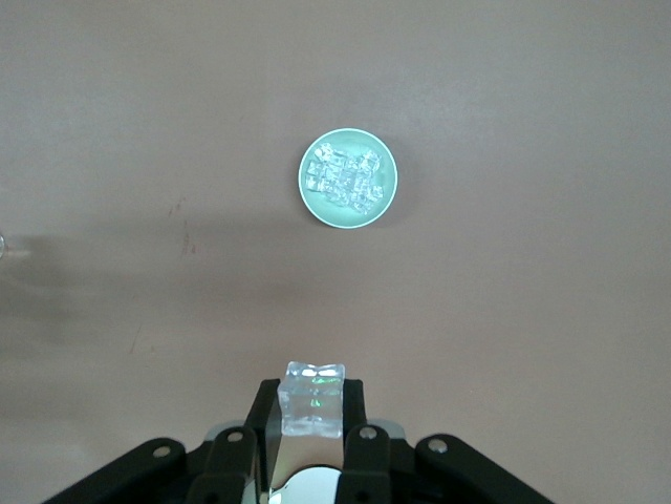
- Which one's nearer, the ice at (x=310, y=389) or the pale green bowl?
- The ice
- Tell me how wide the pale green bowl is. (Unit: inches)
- Around 5.4 in
